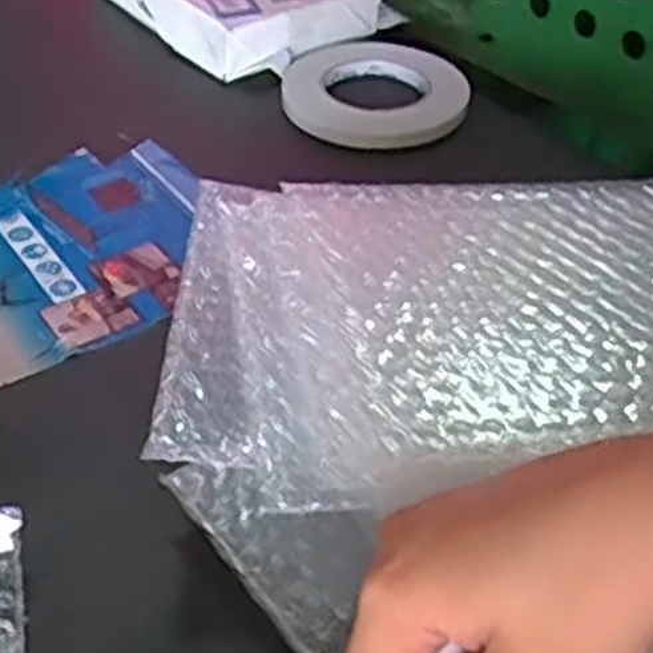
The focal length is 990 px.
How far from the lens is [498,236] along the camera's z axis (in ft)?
1.504

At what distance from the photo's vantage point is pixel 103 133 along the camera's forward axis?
0.682 meters

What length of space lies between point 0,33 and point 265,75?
0.749 feet

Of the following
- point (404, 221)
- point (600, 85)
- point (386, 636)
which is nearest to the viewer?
point (386, 636)

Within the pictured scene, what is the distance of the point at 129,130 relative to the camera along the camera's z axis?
685 mm

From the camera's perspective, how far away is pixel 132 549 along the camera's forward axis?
41.9 centimetres

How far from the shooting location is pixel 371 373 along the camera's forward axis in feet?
1.267

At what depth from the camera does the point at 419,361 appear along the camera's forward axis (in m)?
0.387

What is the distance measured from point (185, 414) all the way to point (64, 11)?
0.529 m

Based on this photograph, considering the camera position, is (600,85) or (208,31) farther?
(600,85)

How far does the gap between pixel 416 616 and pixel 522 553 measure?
0.034 metres

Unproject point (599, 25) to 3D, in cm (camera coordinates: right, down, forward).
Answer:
(22.8, -25.2, 83.0)

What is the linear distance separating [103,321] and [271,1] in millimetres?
332

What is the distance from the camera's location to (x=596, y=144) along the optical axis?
89.6 cm

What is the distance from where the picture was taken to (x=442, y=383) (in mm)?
378

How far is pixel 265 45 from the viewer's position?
724 millimetres

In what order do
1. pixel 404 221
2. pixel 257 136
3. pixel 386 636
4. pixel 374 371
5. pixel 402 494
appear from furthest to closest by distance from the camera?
pixel 257 136 → pixel 404 221 → pixel 374 371 → pixel 402 494 → pixel 386 636

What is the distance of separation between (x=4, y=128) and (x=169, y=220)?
18.3 cm

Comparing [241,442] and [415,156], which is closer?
[241,442]

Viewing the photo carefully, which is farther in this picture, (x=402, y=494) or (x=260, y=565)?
(x=260, y=565)

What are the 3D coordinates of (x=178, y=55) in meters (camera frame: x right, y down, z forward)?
(-0.114, -0.210, 0.752)

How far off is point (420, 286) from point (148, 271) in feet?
0.640

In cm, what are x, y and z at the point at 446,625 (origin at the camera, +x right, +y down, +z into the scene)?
(3.1, 7.8, 26.6)
